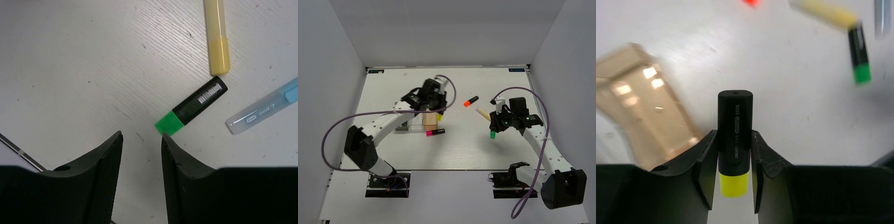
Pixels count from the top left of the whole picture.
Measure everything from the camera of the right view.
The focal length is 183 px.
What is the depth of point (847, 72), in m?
0.336
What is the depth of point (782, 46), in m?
0.306
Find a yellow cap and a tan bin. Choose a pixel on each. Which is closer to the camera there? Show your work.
Yellow cap: at (734, 186), depth ≈ 15.6 cm
Tan bin: at (645, 109), depth ≈ 28.0 cm
Comparison: 15.6 < 28.0
Closer: yellow cap
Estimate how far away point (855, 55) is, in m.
0.323
